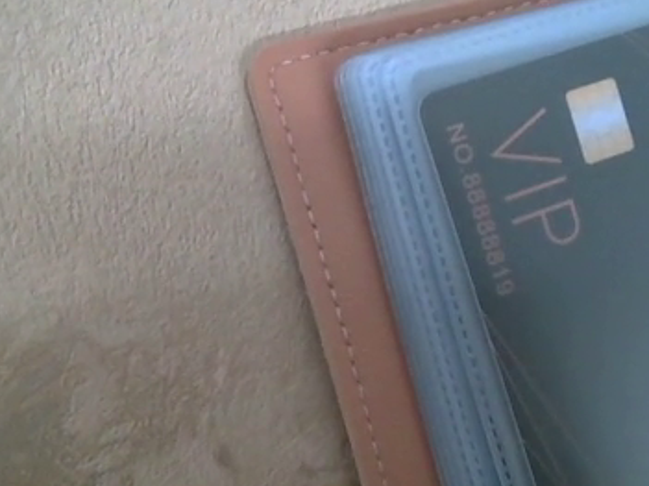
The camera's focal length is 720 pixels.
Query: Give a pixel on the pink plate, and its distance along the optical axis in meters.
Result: Can't see any pink plate
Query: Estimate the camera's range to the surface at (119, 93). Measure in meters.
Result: 0.104 m
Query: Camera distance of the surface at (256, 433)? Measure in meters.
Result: 0.109 m
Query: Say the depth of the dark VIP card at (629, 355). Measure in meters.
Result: 0.108 m
